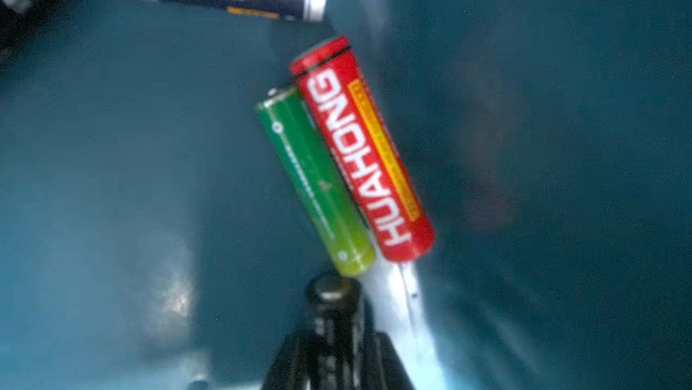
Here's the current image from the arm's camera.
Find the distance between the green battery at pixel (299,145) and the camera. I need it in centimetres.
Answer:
7.6 centimetres
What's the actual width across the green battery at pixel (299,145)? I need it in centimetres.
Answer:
1.0 centimetres
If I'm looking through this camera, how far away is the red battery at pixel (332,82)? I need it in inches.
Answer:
2.8 inches
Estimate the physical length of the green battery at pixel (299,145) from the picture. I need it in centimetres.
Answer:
4.3 centimetres
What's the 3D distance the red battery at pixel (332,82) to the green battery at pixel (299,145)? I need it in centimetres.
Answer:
1.5 centimetres
